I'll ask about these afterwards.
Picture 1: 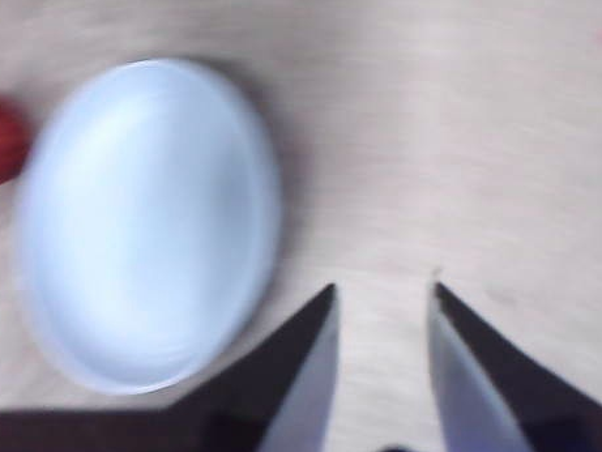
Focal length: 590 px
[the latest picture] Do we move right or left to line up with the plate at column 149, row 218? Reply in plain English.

The answer is left.

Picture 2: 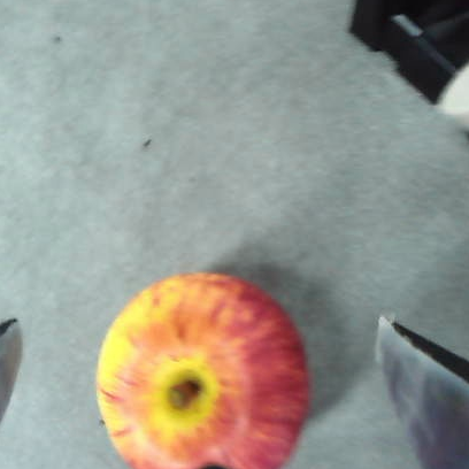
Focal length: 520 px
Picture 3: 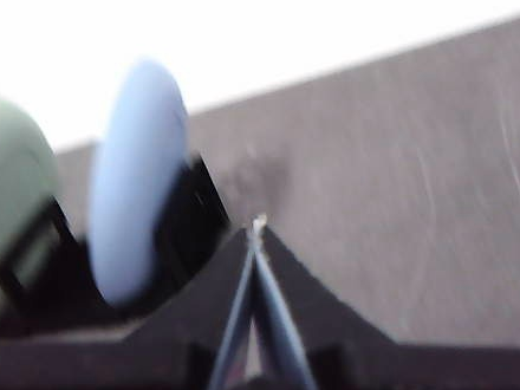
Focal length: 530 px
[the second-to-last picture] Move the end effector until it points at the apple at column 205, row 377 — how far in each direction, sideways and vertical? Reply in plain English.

0 millimeters to the left and 24 millimeters down to line up with the apple at column 205, row 377.

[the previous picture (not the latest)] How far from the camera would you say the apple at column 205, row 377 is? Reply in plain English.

Its depth is about 155 millimeters.

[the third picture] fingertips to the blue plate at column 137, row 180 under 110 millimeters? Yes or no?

no

